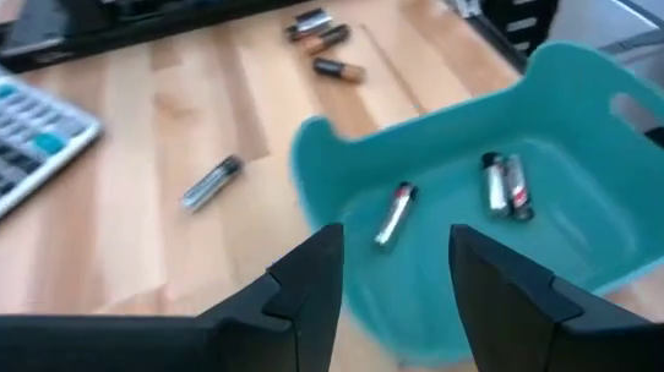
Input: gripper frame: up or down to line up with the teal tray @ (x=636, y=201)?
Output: down
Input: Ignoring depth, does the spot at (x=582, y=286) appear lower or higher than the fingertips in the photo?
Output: lower
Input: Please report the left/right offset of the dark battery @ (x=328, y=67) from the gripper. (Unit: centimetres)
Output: left: 4.4 cm
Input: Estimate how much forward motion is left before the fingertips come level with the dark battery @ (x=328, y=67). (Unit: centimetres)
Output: about 28.2 cm
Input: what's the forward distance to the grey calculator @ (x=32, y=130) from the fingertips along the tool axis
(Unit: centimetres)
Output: about 21.9 cm
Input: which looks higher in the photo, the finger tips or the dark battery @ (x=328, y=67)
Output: the dark battery @ (x=328, y=67)
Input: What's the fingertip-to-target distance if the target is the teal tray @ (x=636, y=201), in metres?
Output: about 0.211 m
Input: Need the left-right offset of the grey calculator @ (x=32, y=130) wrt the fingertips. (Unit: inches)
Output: left: 11.2 in
